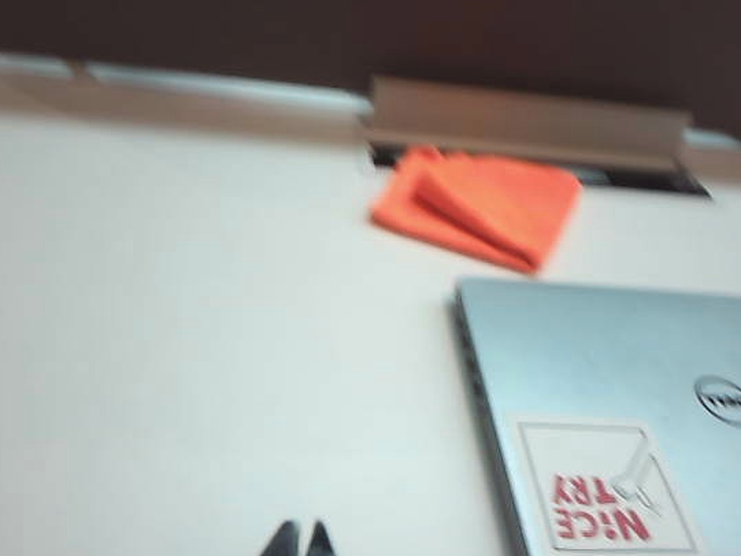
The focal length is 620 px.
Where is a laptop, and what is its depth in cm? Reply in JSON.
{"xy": [633, 408], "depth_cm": 38.9}
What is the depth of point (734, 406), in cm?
40.3
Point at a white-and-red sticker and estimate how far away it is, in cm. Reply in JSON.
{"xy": [606, 493], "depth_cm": 33.7}
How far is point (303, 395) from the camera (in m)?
0.385
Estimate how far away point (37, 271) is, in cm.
43.8
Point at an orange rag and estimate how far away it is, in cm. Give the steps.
Location: (499, 210)
Edges: (394, 173), (561, 227)
Span in the image = √((561 − 394)² + (227 − 173)²) = 176 px
True span ≈ 16.2 cm
Distance = focal length × true span / span in the image = 620 × 16.2 / 176 = 57.1 cm
